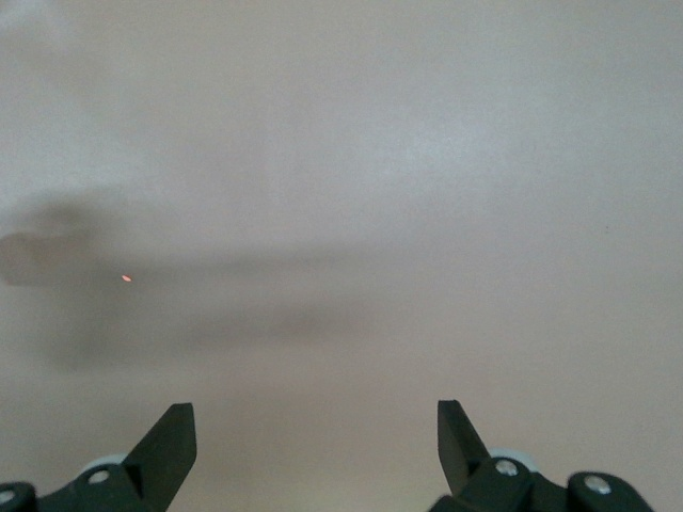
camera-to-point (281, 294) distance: 0.62 metres
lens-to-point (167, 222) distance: 0.61 metres
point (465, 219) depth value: 0.58 metres
